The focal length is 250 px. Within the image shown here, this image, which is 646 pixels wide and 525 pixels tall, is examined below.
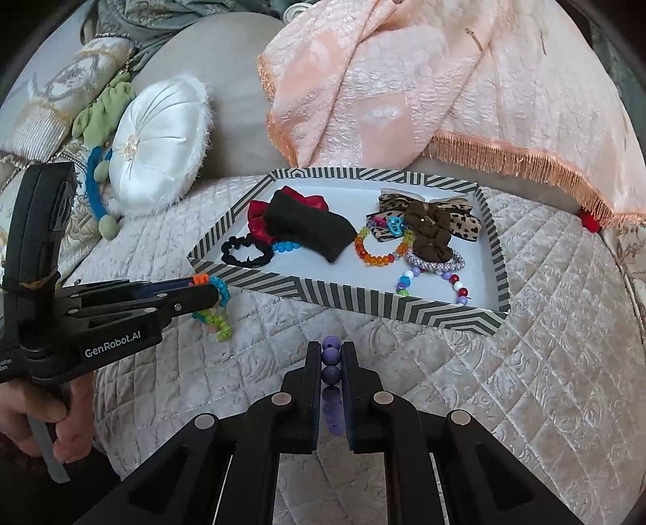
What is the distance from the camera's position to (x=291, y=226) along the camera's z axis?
25.8 centimetres

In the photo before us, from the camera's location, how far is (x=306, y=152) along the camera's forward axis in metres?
0.423

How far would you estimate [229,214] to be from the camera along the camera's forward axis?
0.311 m

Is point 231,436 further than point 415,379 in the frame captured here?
No

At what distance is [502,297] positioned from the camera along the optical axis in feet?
0.562

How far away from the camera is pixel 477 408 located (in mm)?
143

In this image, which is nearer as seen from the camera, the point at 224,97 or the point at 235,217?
the point at 235,217

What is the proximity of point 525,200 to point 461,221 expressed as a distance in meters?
0.218

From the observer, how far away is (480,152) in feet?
0.974

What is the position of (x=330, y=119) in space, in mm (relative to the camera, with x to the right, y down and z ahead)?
(11, -303, 379)

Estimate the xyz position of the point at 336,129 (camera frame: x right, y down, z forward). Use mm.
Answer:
(21, -285, 388)

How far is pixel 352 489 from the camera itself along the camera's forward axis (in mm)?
120

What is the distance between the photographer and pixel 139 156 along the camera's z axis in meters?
0.397

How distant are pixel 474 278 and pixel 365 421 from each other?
0.688 ft

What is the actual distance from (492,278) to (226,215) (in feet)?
1.062

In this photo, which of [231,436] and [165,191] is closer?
[231,436]

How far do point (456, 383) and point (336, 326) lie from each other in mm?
111

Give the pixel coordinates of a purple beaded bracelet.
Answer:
(330,362)
